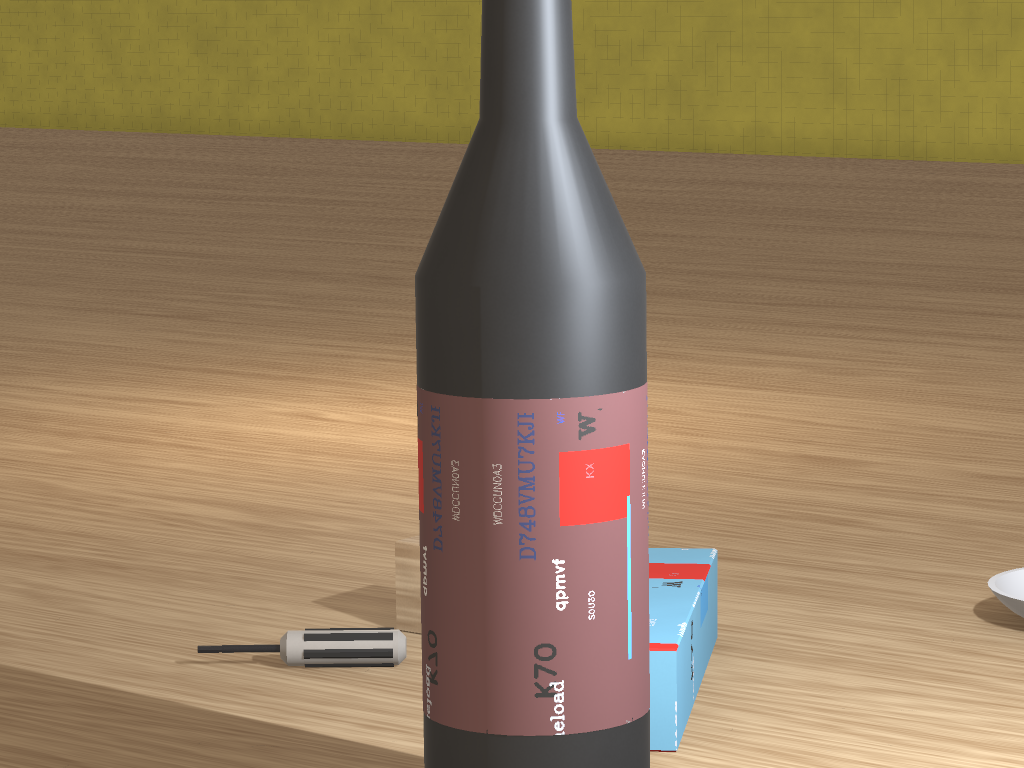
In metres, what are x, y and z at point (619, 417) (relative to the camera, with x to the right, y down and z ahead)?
(0.035, 0.011, 1.000)

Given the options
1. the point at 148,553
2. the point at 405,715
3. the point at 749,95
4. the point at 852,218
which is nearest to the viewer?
the point at 405,715

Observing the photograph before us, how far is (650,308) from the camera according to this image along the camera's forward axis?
8.018ft

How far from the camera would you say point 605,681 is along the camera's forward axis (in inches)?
39.69

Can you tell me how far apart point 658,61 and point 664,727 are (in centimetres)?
304.8

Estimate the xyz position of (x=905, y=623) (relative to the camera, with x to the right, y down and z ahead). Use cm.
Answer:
(16.9, 10.3, 133.5)

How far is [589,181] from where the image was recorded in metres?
1.00

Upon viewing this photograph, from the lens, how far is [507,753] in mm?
1005

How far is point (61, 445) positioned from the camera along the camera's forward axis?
6.008ft

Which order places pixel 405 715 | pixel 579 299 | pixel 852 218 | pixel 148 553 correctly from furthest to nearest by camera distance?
pixel 852 218 > pixel 148 553 > pixel 405 715 > pixel 579 299

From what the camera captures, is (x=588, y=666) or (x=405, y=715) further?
(x=405, y=715)

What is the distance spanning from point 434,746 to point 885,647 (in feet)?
1.06

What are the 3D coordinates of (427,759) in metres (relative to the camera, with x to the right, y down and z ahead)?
(-0.028, 0.125, 1.033)

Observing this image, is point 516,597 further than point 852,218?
No

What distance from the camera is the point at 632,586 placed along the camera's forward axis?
1.01m

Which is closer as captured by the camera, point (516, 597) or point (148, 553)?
point (516, 597)

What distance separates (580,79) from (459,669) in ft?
10.61

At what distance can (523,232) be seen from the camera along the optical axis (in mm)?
987

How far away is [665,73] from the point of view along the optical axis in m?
4.12

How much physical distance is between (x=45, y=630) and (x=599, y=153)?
2817mm

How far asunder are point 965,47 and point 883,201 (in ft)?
1.89

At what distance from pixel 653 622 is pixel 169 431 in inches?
29.77

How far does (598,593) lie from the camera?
3.289ft
